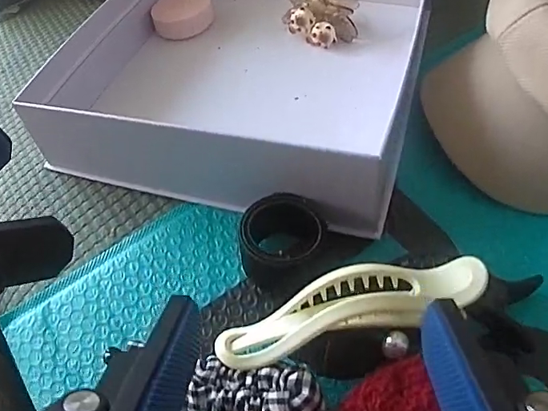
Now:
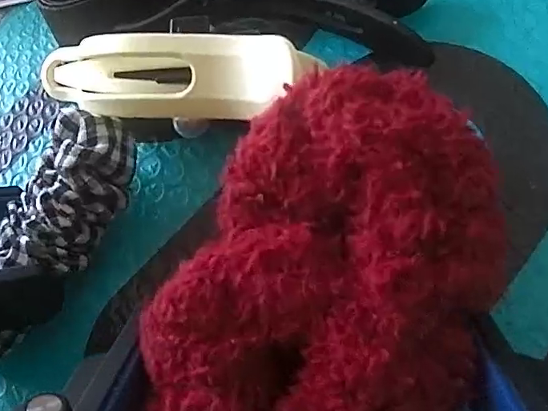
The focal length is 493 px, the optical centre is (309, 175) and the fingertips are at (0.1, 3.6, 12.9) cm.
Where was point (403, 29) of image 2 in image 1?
[509, 317]
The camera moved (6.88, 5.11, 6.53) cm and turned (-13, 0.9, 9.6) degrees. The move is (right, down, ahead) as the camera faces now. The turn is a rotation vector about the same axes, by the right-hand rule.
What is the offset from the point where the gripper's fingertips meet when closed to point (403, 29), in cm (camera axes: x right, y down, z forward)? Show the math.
In image 1: (509, 317)
Lens distortion: too large to triangulate
Depth by eye ~ 14.3 cm
Right of the camera ~ 2.8 cm
Down from the camera ~ -4.4 cm
Offset = (right, down, depth) - fingertips = (2.8, -4.4, 14.3) - (0.1, 3.6, 12.9) = (2.7, -8.0, 1.4) cm
Between the fingers? no
